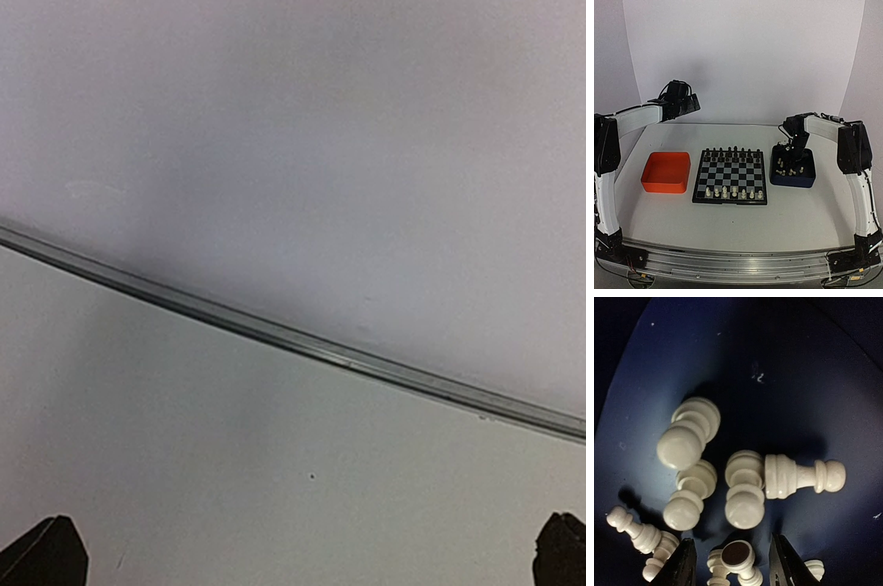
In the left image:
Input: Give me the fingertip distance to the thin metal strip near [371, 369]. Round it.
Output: approx 12 in
